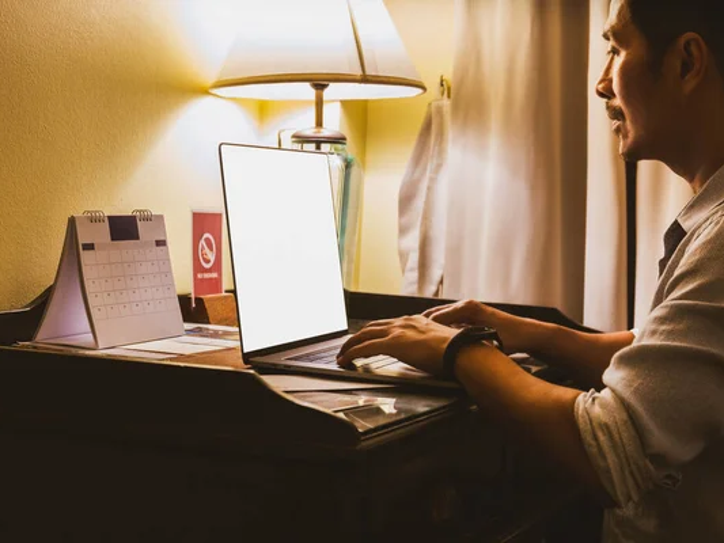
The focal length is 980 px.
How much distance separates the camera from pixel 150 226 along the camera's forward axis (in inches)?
58.9

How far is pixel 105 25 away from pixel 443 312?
2.35ft

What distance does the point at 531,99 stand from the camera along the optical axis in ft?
6.58

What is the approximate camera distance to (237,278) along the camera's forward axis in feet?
4.28

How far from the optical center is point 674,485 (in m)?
1.09

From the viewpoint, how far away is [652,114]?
4.10 feet

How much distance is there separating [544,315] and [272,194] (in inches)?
22.3

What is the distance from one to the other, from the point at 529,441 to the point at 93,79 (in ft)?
3.06

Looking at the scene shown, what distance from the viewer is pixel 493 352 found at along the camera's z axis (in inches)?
46.4

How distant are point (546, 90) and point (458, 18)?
0.25 meters

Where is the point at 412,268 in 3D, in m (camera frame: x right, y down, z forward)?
(0.11, -0.01, 2.21)

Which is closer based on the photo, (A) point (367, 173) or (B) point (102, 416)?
(B) point (102, 416)

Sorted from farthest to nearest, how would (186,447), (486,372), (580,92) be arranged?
(580,92) > (486,372) > (186,447)

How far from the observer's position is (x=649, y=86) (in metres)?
1.24

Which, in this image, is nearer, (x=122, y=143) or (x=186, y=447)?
(x=186, y=447)

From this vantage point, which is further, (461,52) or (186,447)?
(461,52)

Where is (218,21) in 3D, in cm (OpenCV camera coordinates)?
(-28, -48, 189)

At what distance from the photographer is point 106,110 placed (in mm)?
1611

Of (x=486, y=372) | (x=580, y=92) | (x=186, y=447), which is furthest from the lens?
(x=580, y=92)

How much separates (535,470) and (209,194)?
0.84 meters

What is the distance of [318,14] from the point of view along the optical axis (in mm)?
1779

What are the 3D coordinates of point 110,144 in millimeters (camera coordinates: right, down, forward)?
(-415, -210, 1626)

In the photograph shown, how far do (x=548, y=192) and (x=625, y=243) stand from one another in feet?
0.61
